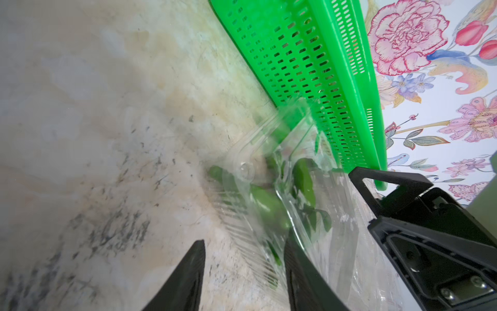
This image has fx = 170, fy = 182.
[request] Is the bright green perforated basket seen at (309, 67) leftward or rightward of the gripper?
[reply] Right.
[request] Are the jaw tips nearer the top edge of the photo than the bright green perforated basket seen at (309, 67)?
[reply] No.
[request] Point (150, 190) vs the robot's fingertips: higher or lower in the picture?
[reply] Higher.
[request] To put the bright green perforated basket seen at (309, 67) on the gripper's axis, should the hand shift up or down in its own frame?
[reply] Up.
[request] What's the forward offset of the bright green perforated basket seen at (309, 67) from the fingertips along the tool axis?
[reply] 12.1 cm.
